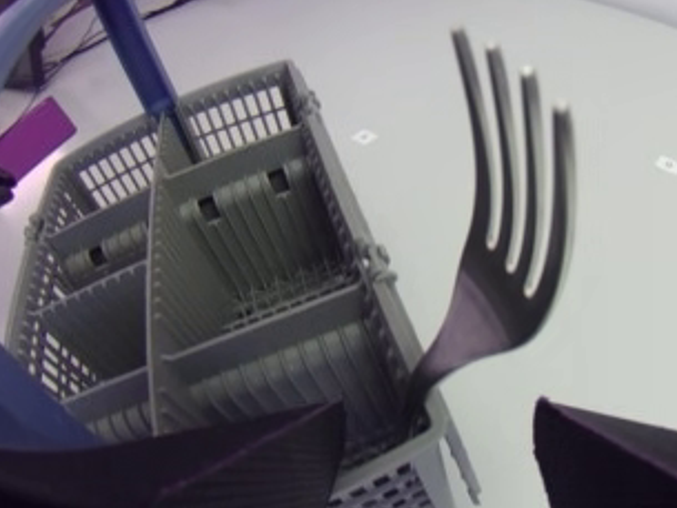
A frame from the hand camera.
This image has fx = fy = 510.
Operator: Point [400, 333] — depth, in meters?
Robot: 0.157 meters.
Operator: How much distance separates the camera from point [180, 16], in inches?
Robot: 31.5 inches.
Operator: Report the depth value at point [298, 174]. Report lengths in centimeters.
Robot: 25.6 centimeters.
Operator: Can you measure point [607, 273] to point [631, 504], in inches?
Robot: 9.2 inches.
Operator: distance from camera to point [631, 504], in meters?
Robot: 0.055 meters.
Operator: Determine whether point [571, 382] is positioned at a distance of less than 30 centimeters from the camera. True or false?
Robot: True.
